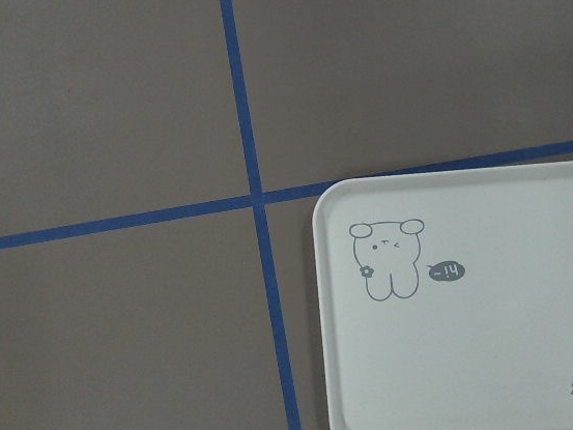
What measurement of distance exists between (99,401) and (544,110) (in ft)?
1.41

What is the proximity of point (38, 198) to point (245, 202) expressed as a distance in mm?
173

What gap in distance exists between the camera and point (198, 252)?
397 mm

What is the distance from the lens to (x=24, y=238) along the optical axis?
40.8 centimetres

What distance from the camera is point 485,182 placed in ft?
1.25

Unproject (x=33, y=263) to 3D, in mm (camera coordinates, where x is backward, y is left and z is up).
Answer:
(-405, 209, -40)

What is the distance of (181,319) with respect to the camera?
1.292ft

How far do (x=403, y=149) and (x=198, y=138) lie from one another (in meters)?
0.17

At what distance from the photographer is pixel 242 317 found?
15.36 inches

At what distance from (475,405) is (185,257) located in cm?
25.6

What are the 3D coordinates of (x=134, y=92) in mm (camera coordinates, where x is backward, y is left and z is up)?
(-409, 128, 103)

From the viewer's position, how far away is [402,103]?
394mm

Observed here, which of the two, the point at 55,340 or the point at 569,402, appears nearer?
the point at 569,402

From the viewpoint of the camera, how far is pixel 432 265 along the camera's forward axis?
381 mm

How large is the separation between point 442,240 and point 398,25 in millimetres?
183

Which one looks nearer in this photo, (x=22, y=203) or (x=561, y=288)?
(x=561, y=288)

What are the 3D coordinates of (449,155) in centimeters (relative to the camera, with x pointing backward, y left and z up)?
(-38.8, -13.3, 4.8)

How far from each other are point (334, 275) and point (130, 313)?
0.553ft

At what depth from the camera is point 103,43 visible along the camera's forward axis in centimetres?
41.4

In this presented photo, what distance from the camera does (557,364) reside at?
36.8 cm
